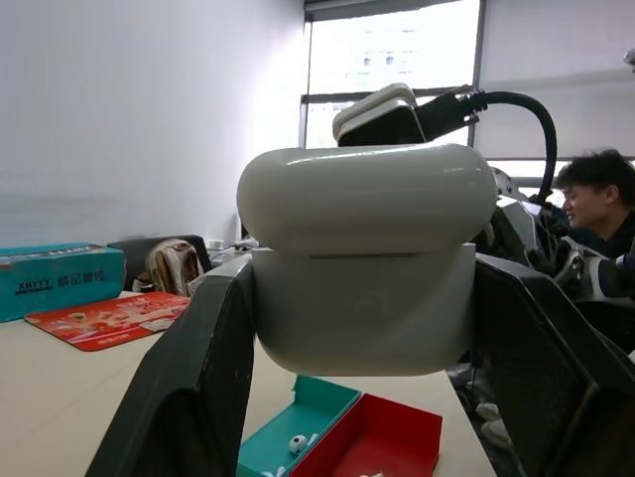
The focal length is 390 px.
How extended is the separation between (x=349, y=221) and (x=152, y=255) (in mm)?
1093

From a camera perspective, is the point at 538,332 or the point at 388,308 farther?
the point at 388,308

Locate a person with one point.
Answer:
(595, 199)

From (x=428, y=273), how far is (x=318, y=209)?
0.029 m

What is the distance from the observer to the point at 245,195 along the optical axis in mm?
82

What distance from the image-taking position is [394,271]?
87 millimetres

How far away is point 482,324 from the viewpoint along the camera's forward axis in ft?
0.283

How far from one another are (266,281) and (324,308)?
0.015 meters

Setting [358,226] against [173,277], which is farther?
[173,277]

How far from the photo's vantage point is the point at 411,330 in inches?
3.39

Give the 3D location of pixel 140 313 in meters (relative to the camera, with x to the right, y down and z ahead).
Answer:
(-0.338, 0.139, 0.749)

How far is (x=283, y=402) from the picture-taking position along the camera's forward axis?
0.439 metres

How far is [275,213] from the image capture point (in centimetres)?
7.9

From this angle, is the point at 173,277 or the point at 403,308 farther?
the point at 173,277

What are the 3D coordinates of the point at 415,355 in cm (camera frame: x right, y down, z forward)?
(2.2, 2.5, 8.6)

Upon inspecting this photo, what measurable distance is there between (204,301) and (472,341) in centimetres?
6.0

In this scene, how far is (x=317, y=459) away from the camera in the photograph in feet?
1.006

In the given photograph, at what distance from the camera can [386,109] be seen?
18.5cm
